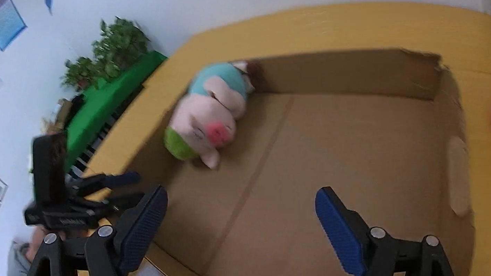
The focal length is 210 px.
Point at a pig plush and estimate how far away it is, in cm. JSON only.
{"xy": [202, 124], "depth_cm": 30.0}
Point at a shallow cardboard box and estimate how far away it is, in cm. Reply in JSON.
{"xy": [371, 124], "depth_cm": 26.3}
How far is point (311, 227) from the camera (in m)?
0.213
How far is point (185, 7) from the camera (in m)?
0.876
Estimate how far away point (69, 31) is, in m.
1.427
